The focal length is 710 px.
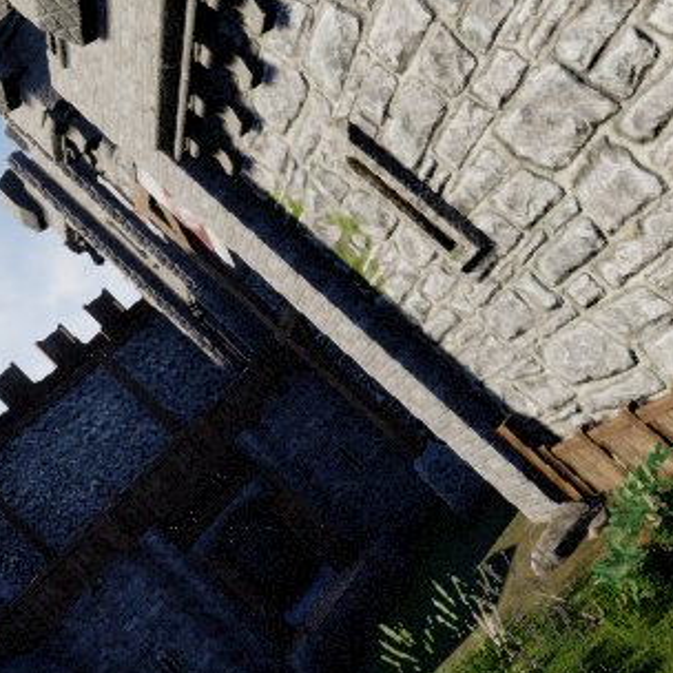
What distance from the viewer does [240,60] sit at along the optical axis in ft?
28.4

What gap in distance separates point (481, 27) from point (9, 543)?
840 inches

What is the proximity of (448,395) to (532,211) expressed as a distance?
152 inches

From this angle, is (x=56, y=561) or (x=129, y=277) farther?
(x=129, y=277)

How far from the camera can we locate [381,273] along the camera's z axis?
402 inches

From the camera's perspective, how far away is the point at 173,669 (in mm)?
15730

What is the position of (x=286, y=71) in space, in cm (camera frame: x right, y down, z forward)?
(-62, -330, 846)

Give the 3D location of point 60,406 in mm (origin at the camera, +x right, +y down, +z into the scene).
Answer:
(-9151, 2197, 23797)

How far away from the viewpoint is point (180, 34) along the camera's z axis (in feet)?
28.4

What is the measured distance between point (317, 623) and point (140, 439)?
36.4 ft

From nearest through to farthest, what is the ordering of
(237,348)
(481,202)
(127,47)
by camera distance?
(481,202)
(127,47)
(237,348)

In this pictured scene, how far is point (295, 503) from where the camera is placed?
55.7ft

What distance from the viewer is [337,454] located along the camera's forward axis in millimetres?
18241

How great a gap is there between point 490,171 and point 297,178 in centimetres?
332

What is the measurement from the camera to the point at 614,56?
567 centimetres

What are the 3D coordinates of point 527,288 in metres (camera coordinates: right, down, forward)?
(2.26, -0.60, 8.39)

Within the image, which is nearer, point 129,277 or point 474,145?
point 474,145

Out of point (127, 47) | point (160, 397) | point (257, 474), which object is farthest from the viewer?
point (160, 397)

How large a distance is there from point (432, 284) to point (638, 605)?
436cm

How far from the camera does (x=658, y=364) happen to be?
25.9ft

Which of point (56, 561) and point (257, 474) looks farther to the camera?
point (257, 474)

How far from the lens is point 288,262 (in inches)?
425

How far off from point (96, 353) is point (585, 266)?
20.3 metres
